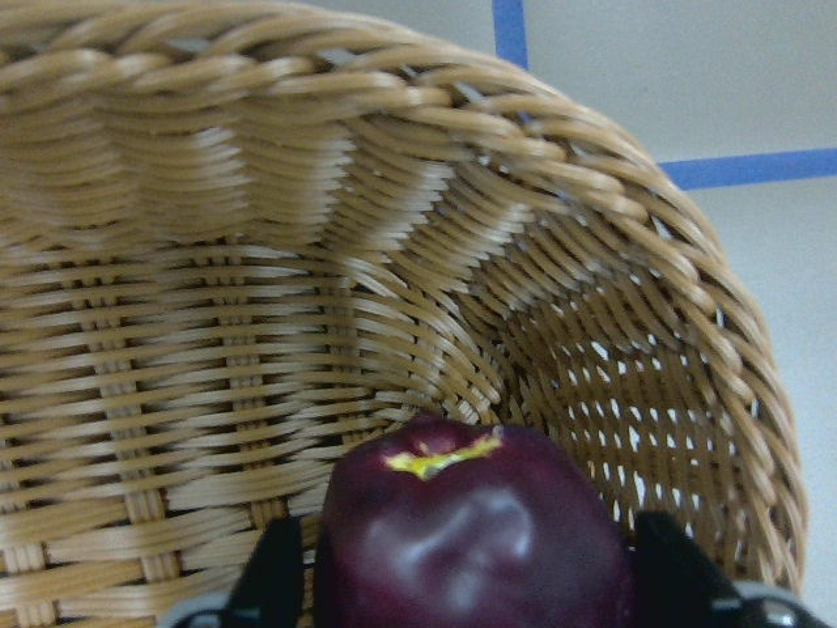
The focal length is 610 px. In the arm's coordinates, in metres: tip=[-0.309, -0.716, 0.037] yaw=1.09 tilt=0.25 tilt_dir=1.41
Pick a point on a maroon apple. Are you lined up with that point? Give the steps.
Maroon apple: pixel (461, 526)
Going straight down, the gripper lands at: (466, 534)
Gap right in the picture ≈ -0.011 m
Gap up in the picture ≈ 0.015 m
Picture right, in the arm's axes = (cos(yaw), sin(yaw)) = (cos(1.09), sin(1.09)) = (0.462, 0.887)
Picture up, in the arm's axes = (-sin(yaw), cos(yaw)) = (-0.887, 0.462)
Move = gap right × picture right + gap up × picture up = -0.011 × (0.462, 0.887) + 0.015 × (-0.887, 0.462) = (-0.018, -0.003) m
Target = tip + move = (-0.309, -0.716) + (-0.018, -0.003) = (-0.327, -0.719) m
Length of the move = √((-0.018)² + (-0.003)²) = 0.018 m
Lined up (within 0.02 m)? 0.018 < 0.02, so yes
